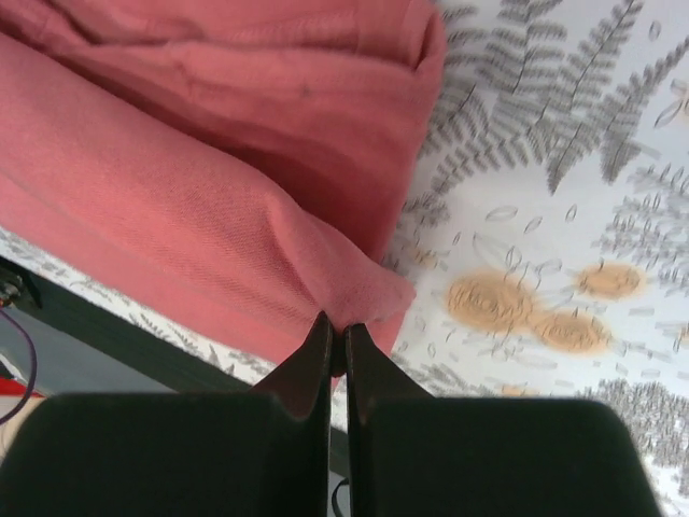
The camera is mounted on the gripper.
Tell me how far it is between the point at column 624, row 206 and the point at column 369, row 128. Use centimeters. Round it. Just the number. 10
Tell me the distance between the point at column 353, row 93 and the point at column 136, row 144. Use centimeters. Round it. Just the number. 8
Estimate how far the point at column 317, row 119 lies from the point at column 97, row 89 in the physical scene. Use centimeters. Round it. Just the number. 9
